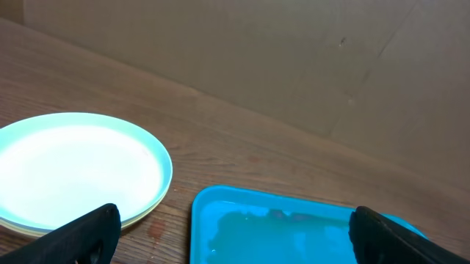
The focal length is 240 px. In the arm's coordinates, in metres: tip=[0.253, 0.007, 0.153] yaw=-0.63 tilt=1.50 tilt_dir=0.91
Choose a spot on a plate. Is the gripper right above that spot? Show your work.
Plate: pixel (84, 160)
Where the gripper would land: below the image
Offset right in the image ≈ -0.134 m
Offset up in the image ≈ 0.166 m
Image right, in the arm's axes = (cos(yaw), sin(yaw)) = (cos(-0.63), sin(-0.63)) = (0.808, -0.589)
Image up, in the arm's axes = (-sin(yaw), cos(yaw)) = (0.589, 0.808)
Move = offset right × image right + offset up × image up = -0.134 × (0.808, -0.589) + 0.166 × (0.589, 0.808) = (-0.010, 0.213) m
New position = tip + move = (0.253, 0.007) + (-0.010, 0.213) = (0.243, 0.220) m
Distance to move = √((-0.010)² + 0.213²) = 0.213 m
Lined up (within 0.02 m)? 0.213 ≥ 0.02, so no
